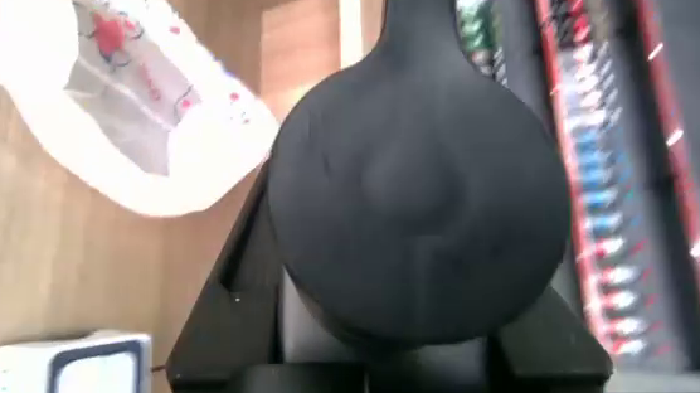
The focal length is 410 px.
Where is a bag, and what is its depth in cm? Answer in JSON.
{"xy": [137, 111], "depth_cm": 52.8}
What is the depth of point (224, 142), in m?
0.56
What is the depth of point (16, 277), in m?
0.38
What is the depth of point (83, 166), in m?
0.40
